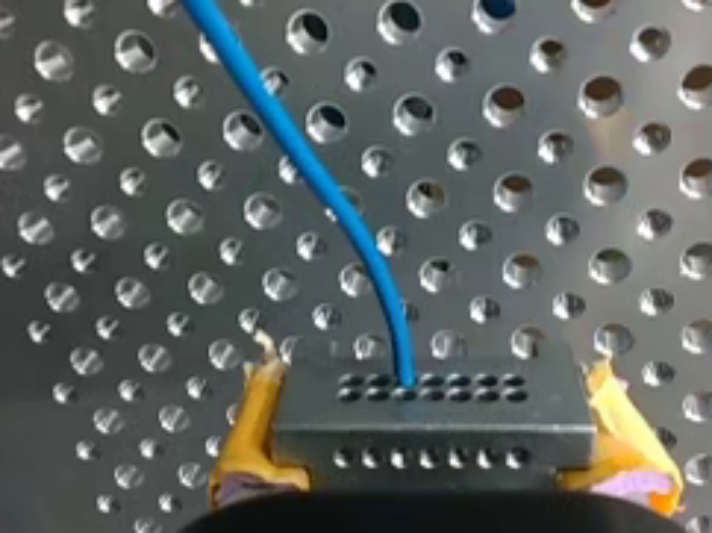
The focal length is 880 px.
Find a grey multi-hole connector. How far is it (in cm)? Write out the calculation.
Position in the image: (489, 428)
Opposite edges: (278, 418), (589, 418)
Span in pixels = 589 − 278 = 311 px
Physical span ≈ 4.0 cm
Distance from the camera = focal length × physical span ÷ span in pixels = 880 × 4.0 ÷ 311 = 11.3 cm
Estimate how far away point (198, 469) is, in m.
0.258
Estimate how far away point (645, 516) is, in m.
0.081
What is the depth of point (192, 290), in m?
0.226
